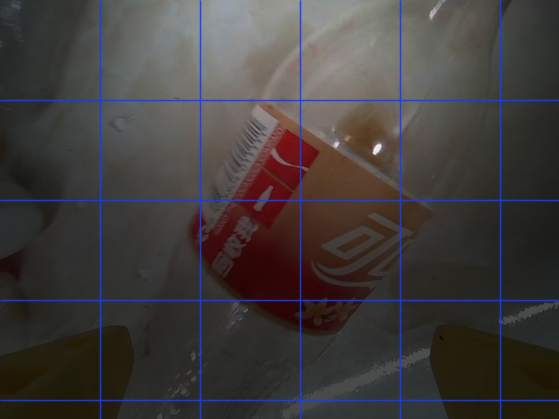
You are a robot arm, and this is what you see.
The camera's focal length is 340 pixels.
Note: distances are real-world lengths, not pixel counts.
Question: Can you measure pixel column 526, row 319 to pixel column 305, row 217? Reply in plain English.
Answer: Taking depth into account, pixel column 526, row 319 and pixel column 305, row 217 are 97 millimeters apart.

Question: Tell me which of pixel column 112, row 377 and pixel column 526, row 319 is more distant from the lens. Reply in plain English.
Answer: Of pixel column 112, row 377 and pixel column 526, row 319, the more remote from the camera is pixel column 526, row 319.

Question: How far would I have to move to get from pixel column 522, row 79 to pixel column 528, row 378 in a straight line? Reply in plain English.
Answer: In the real scene, pixel column 522, row 79 and pixel column 528, row 378 are separated by 97 millimeters, point to point.

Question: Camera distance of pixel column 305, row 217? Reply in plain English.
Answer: The depth of pixel column 305, row 217 is 80 millimeters.

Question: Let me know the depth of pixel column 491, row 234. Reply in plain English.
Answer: Along the camera's viewing axis, pixel column 491, row 234 is 121 millimeters out.

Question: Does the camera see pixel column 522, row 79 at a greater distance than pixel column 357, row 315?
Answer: No

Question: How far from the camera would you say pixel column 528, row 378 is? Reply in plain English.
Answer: Pixel column 528, row 378 lies at roughly 64 millimeters from the camera.

